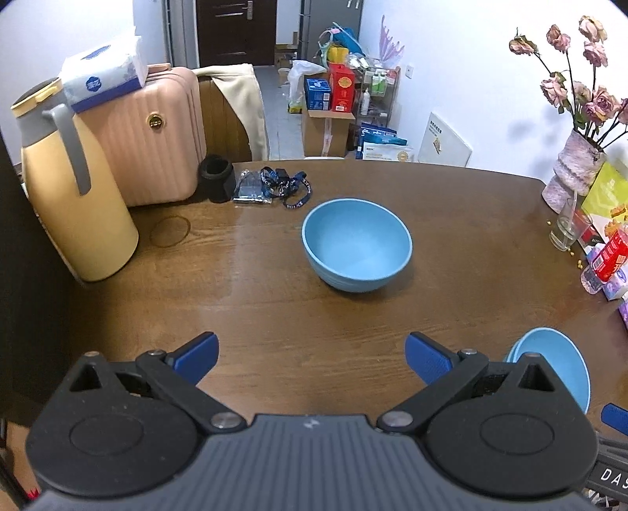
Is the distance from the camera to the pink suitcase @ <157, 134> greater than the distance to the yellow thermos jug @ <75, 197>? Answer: Yes.
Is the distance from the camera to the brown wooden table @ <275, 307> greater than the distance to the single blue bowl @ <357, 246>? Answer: No.
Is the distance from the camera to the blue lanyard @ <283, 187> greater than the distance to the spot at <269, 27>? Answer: No.
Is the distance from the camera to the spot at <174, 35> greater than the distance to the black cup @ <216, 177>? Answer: Yes.
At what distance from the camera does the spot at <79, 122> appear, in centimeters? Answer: 25.9 cm.
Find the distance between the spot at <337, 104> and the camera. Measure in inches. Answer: 66.2 in.
